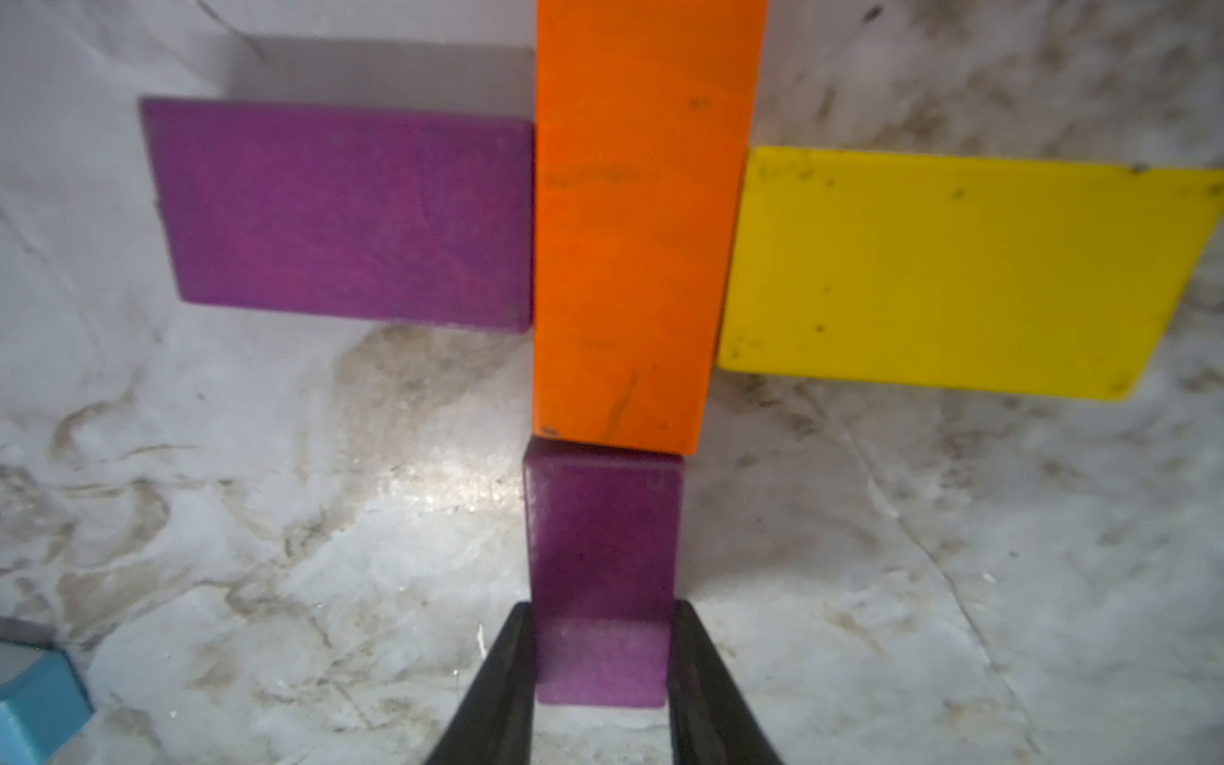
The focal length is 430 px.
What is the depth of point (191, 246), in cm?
6.8
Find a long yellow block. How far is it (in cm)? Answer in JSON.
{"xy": [992, 275], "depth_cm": 5.9}
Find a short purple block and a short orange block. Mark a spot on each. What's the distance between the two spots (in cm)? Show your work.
Short purple block: pixel (363, 213), depth ≈ 6.4 cm
Short orange block: pixel (643, 67), depth ≈ 5.5 cm
Gap in the image plane ≈ 4.3 cm
Depth gap = 6.4 - 5.5 = 0.9 cm
Total distance = sqrt(gap in the image plane^2 + depth gap^2) = sqrt(4.3^2 + 0.9^2) = 4.4 cm
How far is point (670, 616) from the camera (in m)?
0.08
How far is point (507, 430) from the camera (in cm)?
9.0
